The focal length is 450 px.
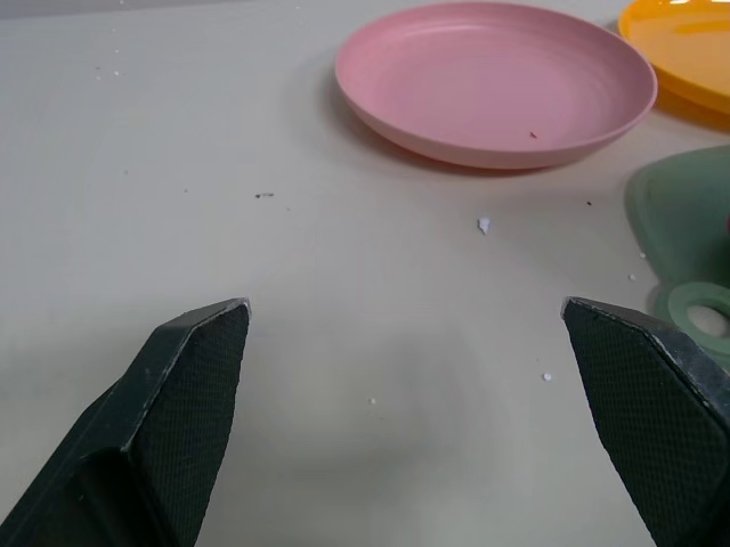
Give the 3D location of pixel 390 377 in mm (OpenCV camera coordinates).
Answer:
(9, 36, 159)

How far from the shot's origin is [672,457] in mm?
66

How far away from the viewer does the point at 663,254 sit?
19.9 cm

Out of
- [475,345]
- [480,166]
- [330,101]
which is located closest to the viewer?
[475,345]

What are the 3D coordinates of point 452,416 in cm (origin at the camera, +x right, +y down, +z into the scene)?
(2.9, 4.7, 14.9)

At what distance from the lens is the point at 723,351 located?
164mm

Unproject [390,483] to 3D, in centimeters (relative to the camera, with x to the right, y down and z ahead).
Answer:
(0.8, 6.1, 13.1)

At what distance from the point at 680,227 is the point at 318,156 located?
187mm

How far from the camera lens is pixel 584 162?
24.7 centimetres

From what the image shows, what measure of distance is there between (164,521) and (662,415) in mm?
76

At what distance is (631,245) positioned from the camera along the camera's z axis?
0.670 feet

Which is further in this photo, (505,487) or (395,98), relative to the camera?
(395,98)

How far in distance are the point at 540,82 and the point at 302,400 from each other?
0.870 ft

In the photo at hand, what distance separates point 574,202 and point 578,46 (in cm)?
16.2

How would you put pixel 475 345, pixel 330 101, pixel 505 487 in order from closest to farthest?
pixel 505 487
pixel 475 345
pixel 330 101

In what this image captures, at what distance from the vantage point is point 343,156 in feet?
0.839

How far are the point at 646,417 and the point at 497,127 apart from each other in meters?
0.226

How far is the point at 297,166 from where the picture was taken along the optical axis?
0.252 metres

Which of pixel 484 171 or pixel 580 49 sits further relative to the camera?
pixel 580 49

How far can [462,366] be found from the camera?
16.2 cm

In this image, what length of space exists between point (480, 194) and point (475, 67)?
132mm

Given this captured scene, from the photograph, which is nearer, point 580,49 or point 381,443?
point 381,443

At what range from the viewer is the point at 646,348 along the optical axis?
7.2 centimetres
